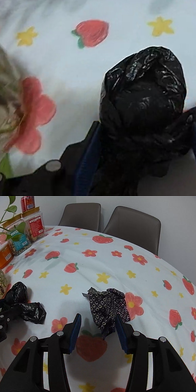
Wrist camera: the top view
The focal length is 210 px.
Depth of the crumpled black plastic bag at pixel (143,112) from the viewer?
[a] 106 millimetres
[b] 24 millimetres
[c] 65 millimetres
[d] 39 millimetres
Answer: a
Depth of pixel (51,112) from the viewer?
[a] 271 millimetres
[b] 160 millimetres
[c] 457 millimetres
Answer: b
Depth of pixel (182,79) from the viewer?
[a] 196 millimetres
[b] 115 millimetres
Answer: b
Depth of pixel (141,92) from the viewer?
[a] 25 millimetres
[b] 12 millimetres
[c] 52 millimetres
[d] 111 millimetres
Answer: d
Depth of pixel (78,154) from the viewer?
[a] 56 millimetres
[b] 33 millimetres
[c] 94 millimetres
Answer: c
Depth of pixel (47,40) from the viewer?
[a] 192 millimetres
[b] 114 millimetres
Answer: a
